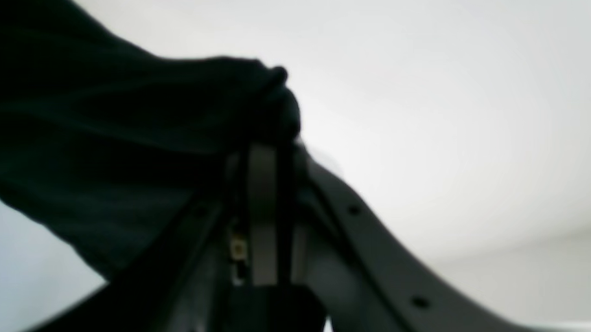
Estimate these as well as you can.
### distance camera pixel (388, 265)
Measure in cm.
about 6.7 cm

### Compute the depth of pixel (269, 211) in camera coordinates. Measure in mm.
about 99 mm

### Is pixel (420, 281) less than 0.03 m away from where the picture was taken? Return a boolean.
false

